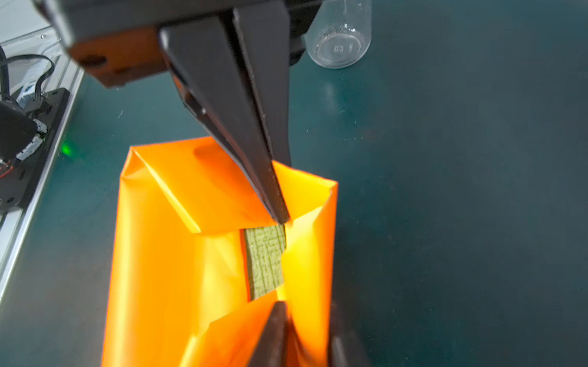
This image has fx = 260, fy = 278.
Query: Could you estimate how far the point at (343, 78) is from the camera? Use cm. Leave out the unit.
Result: 33.3
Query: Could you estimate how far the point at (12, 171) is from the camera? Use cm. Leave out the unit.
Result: 35.5
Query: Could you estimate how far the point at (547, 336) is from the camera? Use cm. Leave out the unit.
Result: 19.1
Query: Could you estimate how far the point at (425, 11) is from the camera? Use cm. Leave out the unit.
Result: 36.0
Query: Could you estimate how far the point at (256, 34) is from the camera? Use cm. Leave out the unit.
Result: 9.3
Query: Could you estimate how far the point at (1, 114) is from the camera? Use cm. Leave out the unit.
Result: 33.2
